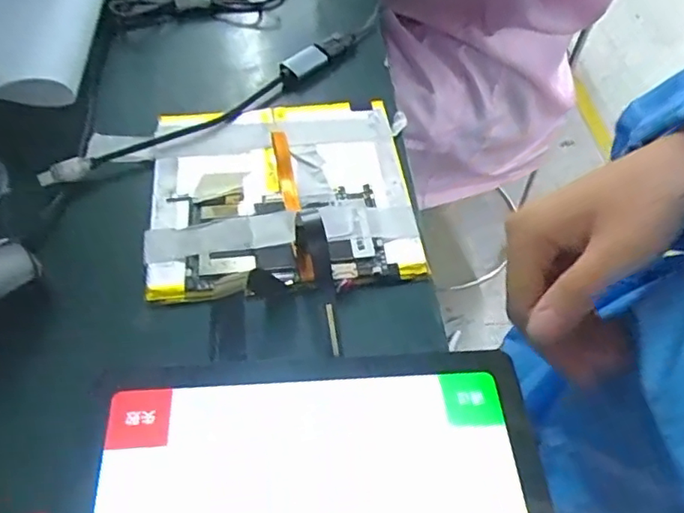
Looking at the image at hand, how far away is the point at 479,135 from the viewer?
74.6 cm

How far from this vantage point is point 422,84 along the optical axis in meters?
0.677

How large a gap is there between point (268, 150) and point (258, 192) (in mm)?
30

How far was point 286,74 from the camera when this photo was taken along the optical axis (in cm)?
34.8

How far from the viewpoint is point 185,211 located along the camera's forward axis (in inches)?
11.39

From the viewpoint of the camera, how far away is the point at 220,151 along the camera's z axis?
0.313 m

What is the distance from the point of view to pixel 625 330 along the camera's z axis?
0.256 metres

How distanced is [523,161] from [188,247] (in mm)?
782

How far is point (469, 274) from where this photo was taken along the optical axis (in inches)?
48.84

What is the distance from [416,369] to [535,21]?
0.441m

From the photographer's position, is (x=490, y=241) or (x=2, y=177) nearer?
(x=2, y=177)

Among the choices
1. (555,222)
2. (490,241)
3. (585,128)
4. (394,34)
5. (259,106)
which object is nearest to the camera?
(555,222)

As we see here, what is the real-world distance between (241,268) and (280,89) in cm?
13.4

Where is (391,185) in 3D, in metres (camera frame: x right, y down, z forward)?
(0.025, -0.037, 0.302)

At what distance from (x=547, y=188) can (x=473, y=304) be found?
50.8cm

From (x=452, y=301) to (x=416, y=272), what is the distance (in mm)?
881

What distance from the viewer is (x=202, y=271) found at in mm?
265

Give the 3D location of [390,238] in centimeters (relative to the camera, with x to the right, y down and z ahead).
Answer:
(2.3, -0.9, 28.0)

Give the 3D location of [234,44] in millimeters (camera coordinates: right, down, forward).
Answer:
(-71, -139, 383)

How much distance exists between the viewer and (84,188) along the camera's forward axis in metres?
0.302

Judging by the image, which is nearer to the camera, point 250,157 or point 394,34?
point 250,157

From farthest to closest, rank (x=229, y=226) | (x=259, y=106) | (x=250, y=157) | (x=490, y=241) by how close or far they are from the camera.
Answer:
1. (x=490, y=241)
2. (x=259, y=106)
3. (x=250, y=157)
4. (x=229, y=226)

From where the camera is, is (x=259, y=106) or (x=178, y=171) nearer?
(x=178, y=171)
